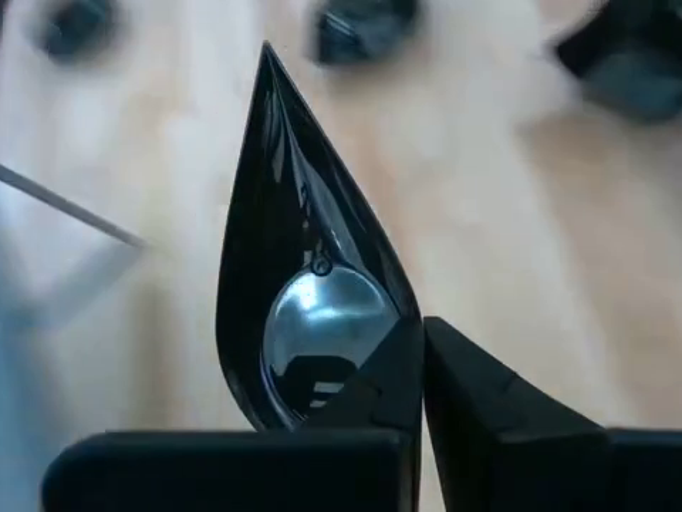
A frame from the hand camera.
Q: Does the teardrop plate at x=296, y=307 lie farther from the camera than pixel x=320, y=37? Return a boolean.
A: False
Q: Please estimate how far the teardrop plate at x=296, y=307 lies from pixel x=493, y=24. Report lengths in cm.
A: 30.8 cm or so.
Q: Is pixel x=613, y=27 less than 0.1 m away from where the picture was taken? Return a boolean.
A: False
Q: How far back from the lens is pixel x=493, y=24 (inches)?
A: About 13.1 in from the camera.
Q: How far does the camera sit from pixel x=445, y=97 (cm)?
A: 32.4 cm.
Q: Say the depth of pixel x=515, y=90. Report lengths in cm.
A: The camera is 30.9 cm from pixel x=515, y=90.
